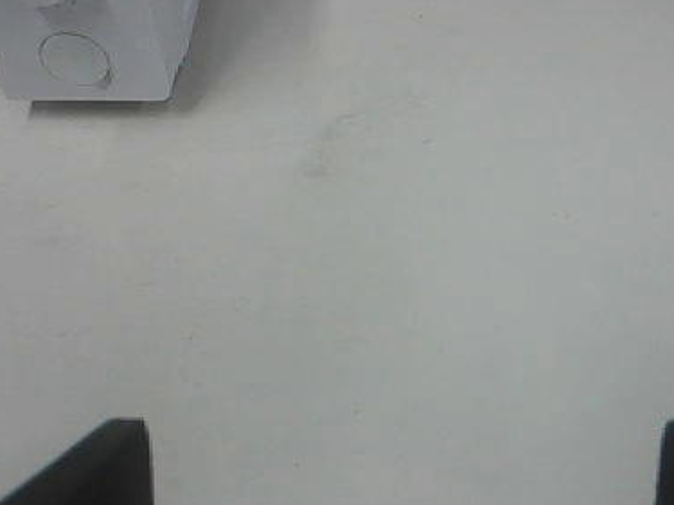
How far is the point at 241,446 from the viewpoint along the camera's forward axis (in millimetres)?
396

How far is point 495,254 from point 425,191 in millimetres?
58

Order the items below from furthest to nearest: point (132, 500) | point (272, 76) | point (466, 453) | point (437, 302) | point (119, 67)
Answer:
point (272, 76) > point (119, 67) > point (437, 302) > point (466, 453) > point (132, 500)

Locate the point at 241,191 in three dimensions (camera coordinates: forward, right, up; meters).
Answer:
(0.497, -0.052, 0.034)

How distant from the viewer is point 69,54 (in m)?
0.501

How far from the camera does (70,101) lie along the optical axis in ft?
1.808

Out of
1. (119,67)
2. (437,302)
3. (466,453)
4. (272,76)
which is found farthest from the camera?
(272,76)

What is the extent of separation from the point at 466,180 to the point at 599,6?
19.6 cm

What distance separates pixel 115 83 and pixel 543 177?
245 millimetres

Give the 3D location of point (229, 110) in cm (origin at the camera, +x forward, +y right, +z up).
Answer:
(54.2, -6.4, 8.5)

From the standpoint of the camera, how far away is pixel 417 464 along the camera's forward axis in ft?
1.259

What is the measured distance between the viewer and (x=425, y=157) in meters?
0.509

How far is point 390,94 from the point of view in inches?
21.51

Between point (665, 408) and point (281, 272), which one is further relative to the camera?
point (281, 272)

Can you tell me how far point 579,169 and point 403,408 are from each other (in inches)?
7.29

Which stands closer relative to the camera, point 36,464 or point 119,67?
point 36,464

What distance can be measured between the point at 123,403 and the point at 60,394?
0.097ft

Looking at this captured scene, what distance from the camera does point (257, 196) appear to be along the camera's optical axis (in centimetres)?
49.3

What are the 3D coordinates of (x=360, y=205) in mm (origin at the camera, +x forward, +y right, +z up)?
(486, 13, 25)

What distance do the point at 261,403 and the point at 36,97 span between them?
0.777 feet

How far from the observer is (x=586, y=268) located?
45.0 centimetres

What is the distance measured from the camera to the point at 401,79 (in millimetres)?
555

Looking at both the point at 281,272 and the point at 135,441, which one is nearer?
the point at 135,441
